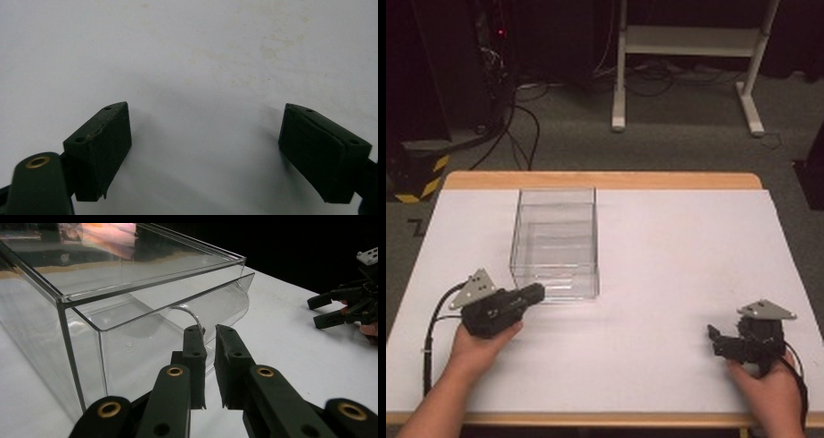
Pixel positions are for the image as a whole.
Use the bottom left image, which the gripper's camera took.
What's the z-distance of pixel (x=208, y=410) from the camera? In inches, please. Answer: 6.7in
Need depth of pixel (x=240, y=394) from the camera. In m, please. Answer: 0.079m
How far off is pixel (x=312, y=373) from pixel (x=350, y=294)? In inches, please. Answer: 8.4in
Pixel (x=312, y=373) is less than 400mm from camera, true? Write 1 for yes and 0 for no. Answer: 1
